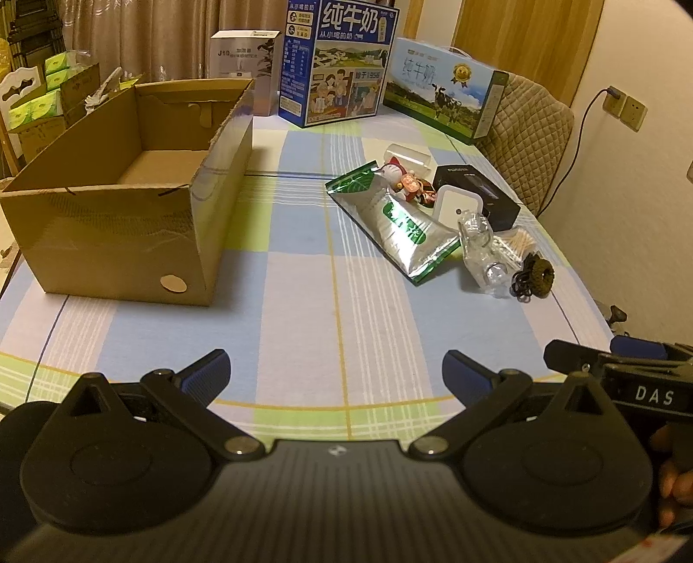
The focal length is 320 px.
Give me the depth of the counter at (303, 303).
The camera is separated from the counter at (303, 303) by 303 mm.

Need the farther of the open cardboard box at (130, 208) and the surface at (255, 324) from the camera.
Of the open cardboard box at (130, 208) and the surface at (255, 324), the more distant from the viewpoint is the surface at (255, 324).

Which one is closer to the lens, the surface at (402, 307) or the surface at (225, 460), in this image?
Of the surface at (402, 307) and the surface at (225, 460), the camera is closer to the surface at (225, 460).

